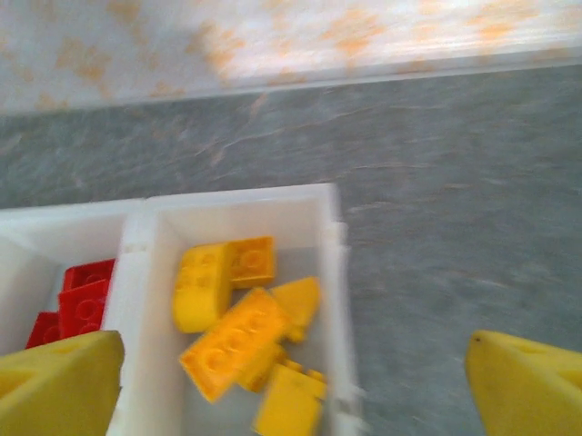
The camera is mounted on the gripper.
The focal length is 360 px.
Query: How long is the yellow-orange lego at 257,322 in reality?
A) 6.4 cm B) 12.8 cm
Result: A
Query: is the yellow-orange lego at 257,322 thinner than 1.6 cm across
A) No B) Yes
Result: A
Query: The yellow-orange lego at 257,322 and the small chunky yellow-orange plastic brick at 255,261: distance?
A) 5.1 cm B) 11.1 cm C) 3.5 cm D) 7.5 cm
Result: A
Query: closest to cam between the yellow-orange lego at 257,322 and the small chunky yellow-orange plastic brick at 255,261?
A) the yellow-orange lego B) the small chunky yellow-orange plastic brick
Result: A
